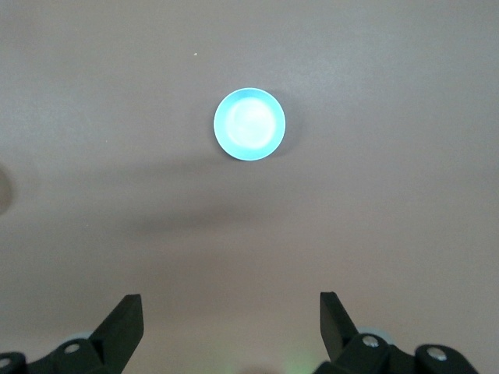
Q1. how far is the hand from the blue bowl at [250, 121] at the finger tips
Report lengths in millimeters. Just the number.
A1. 419

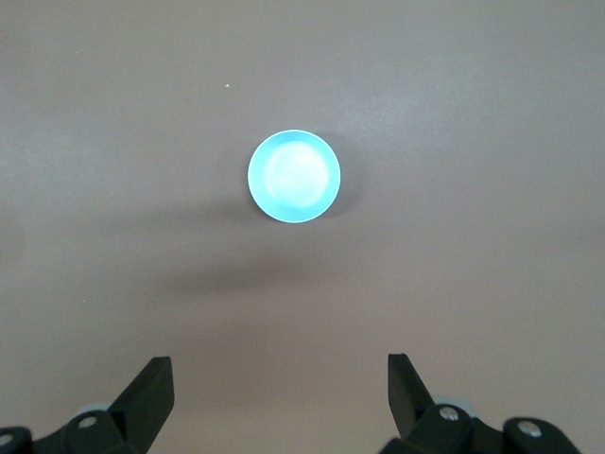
Q2. how far is the hand from the blue bowl at [295, 169] at the finger tips
Report lengths in millimeters. Just the number.
A2. 375

